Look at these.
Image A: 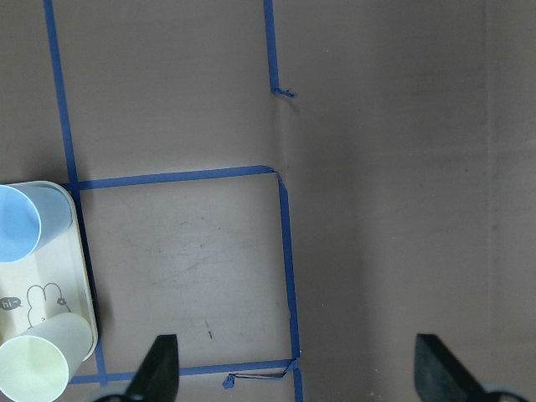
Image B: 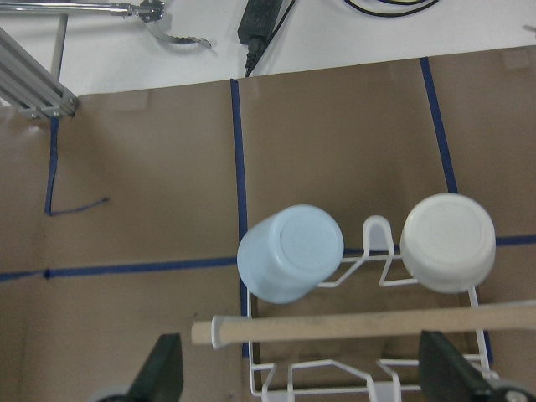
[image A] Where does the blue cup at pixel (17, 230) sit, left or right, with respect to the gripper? It's left for the blue cup at pixel (17, 230).
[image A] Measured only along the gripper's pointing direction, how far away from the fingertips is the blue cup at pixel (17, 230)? Roughly 26.7 cm ahead of the tips.
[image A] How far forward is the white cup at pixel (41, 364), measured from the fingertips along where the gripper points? Looks like 26.8 cm.
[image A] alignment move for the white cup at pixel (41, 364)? Adjust 27.8 cm left and 16.1 cm down.
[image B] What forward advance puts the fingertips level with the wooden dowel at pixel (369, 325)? Estimated 7.6 cm.
